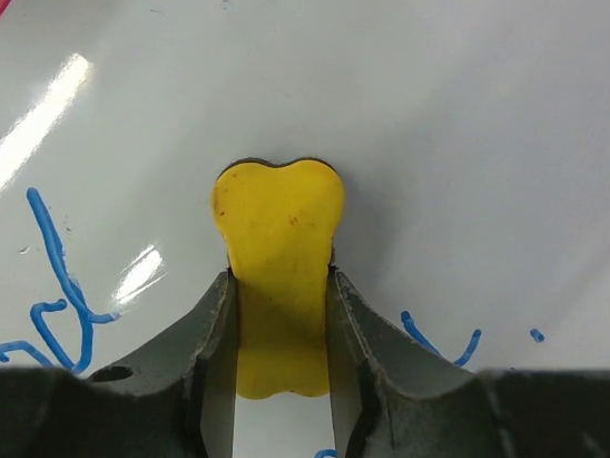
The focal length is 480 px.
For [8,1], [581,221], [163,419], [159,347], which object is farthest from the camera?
[581,221]

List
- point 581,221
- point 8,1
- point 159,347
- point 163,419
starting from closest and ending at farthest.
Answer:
point 163,419
point 159,347
point 8,1
point 581,221

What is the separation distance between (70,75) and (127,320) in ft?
0.245

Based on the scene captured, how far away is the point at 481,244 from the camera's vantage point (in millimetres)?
160

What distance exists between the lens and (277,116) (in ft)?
0.469

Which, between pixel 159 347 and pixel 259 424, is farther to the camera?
pixel 259 424

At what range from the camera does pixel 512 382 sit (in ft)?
0.113

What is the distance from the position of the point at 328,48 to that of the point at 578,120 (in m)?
0.084

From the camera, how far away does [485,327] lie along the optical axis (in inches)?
6.57

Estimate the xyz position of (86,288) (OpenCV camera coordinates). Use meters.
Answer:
(-0.067, 0.018, 0.146)

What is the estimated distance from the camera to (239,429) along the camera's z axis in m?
0.166

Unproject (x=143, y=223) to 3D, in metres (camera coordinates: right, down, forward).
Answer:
(-0.049, -0.002, 0.144)

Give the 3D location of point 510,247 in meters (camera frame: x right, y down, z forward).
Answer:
(0.068, 0.006, 0.162)

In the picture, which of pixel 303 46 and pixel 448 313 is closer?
pixel 303 46

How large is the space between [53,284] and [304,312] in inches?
3.03

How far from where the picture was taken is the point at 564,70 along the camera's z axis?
153 mm

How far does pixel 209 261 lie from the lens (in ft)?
0.489

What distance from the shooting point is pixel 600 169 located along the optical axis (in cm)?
16.1

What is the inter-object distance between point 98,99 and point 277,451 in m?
0.130

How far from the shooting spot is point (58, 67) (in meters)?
0.133

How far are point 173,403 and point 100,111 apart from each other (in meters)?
0.107

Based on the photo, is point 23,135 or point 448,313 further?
point 448,313

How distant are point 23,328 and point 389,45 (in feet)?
0.463
